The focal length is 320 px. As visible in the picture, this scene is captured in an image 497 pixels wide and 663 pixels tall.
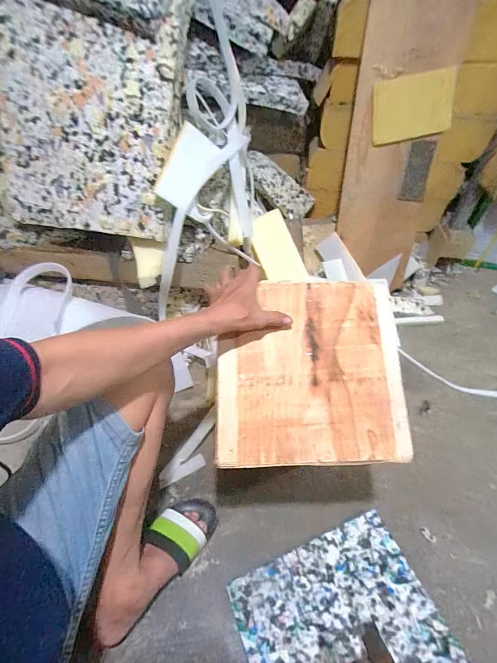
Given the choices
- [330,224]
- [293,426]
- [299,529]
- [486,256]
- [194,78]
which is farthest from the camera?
[486,256]

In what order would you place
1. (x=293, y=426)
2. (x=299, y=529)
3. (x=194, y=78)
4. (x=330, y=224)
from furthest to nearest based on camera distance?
(x=330, y=224) → (x=194, y=78) → (x=299, y=529) → (x=293, y=426)

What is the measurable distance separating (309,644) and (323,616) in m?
0.04

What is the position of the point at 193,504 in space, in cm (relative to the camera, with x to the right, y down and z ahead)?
(-11.4, 35.6, 65.9)

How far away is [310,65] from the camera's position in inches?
39.71

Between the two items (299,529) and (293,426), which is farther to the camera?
(299,529)

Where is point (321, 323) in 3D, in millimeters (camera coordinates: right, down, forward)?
(124, -13, 541)

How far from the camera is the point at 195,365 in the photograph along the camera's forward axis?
3.014 ft

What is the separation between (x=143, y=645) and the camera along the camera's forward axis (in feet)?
1.77

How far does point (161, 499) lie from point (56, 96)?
932mm

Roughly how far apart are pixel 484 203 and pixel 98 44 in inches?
46.45

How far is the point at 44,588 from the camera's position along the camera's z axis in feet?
1.09

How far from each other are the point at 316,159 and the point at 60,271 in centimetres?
86.1

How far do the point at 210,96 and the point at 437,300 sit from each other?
3.193ft

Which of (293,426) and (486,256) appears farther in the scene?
(486,256)

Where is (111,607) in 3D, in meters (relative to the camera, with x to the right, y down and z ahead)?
(-0.203, 0.409, 0.474)

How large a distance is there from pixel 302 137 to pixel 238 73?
0.34 m

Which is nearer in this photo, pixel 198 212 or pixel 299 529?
pixel 299 529

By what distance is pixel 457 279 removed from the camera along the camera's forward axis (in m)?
1.24

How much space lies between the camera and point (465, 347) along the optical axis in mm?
1010

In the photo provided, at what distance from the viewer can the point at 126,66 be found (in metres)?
0.70

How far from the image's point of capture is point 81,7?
66.9 centimetres

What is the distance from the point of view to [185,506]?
2.138 feet
